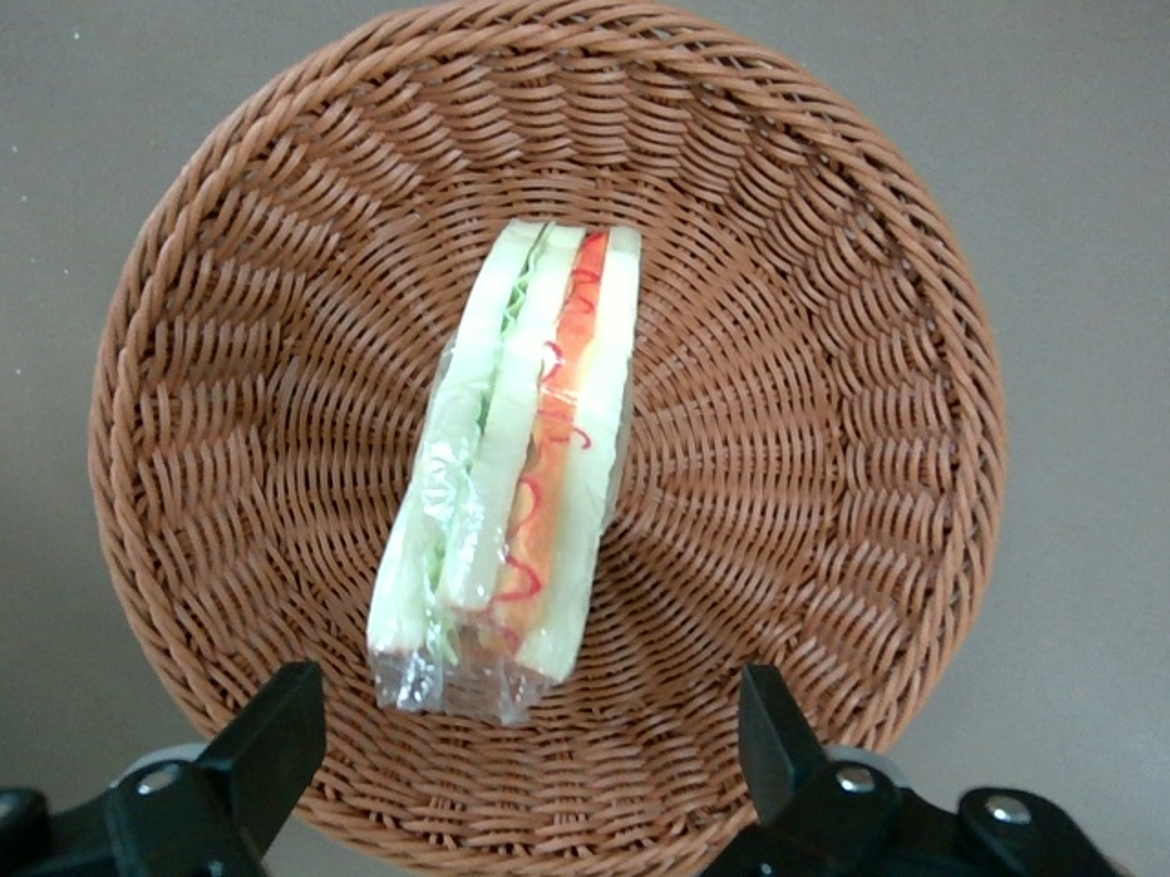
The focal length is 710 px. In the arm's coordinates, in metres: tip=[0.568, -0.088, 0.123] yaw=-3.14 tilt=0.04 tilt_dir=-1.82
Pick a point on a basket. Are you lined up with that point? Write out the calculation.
Basket: pixel (807, 525)
Spot straight below the gripper: (537, 674)
Offset right in the picture ~ 0.097 m
Offset up in the picture ~ 0.009 m
Picture right, in the arm's axes = (cos(yaw), sin(yaw)) = (cos(-3.14), sin(-3.14)) = (-1.000, -0.002)
Picture up, in the arm's axes = (-sin(yaw), cos(yaw)) = (0.002, -1.000)
Move = offset right * picture right + offset up * picture up = 0.097 * (-1.000, -0.002) + 0.009 * (0.002, -1.000) = (-0.097, -0.009) m
New position = tip + move = (0.568, -0.088) + (-0.097, -0.009) = (0.471, -0.097) m
Distance to move = sqrt((-0.097)**2 + (-0.009)**2) = 0.097 m
Lined up (within 0.02 m)? 0.097 >= 0.02, so no
